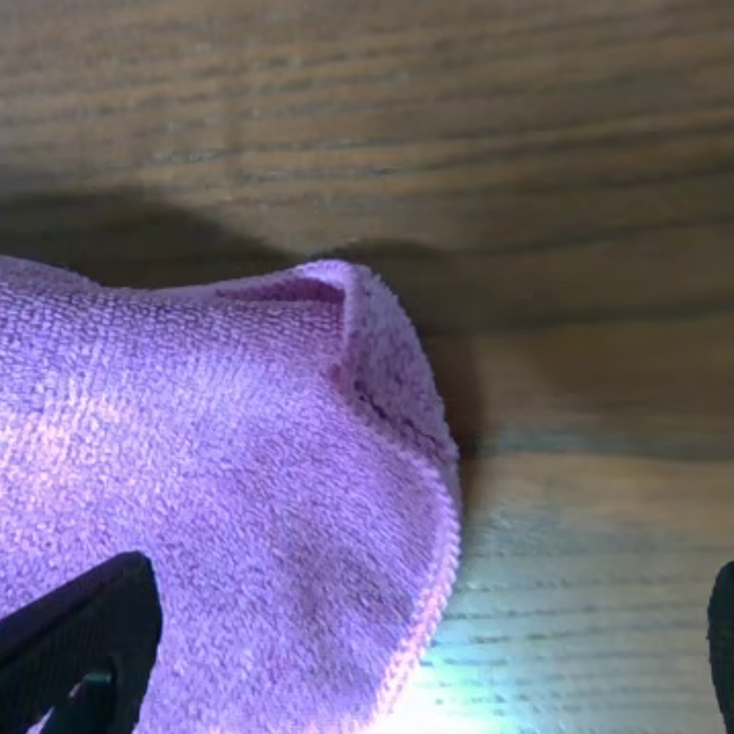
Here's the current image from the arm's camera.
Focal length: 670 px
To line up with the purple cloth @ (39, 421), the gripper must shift left.
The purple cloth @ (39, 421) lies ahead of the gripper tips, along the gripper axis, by 4.9cm.
